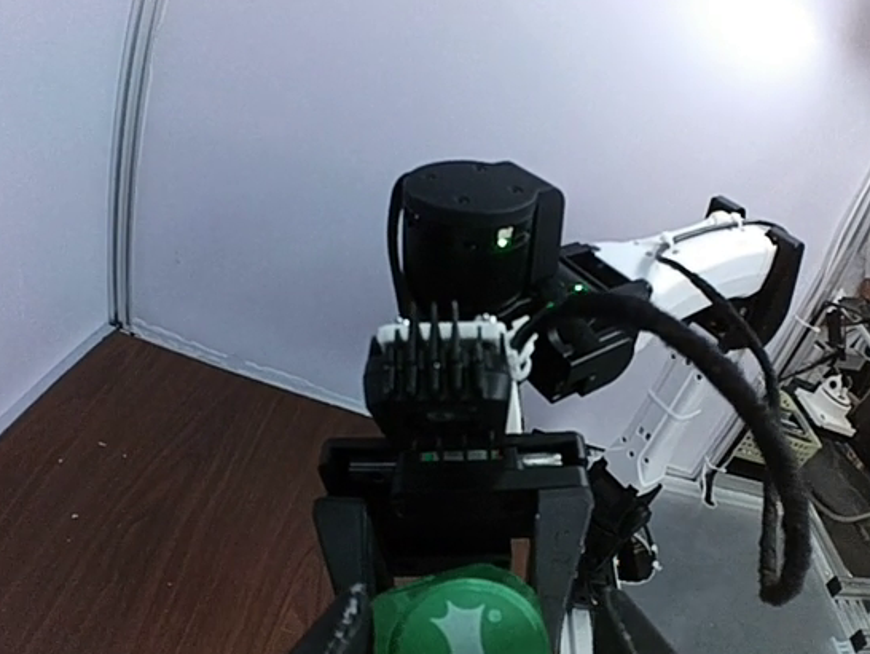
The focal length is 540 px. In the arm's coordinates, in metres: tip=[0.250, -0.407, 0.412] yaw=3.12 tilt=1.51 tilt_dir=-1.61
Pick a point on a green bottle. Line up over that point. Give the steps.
Green bottle: pixel (461, 638)
Going straight down, the gripper lands at: (483, 614)
Gap right in the picture ≈ -0.006 m
Gap up in the picture ≈ -0.009 m
Picture right, in the arm's axes = (cos(yaw), sin(yaw)) = (cos(3.12), sin(3.12)) = (-1.000, 0.022)
Picture up, in the arm's axes = (-sin(yaw), cos(yaw)) = (-0.022, -1.000)
Move = gap right * picture right + gap up * picture up = -0.006 * (-1.000, 0.022) + (-0.009) * (-0.022, -1.000) = (0.006, 0.009) m
Goal = tip + move = (0.250, -0.407) + (0.006, 0.009) = (0.256, -0.398) m
Distance to move = sqrt(0.006^2 + 0.009^2) = 0.011 m
Already lined up (within 0.02 m)? 0.011 < 0.02, so yes
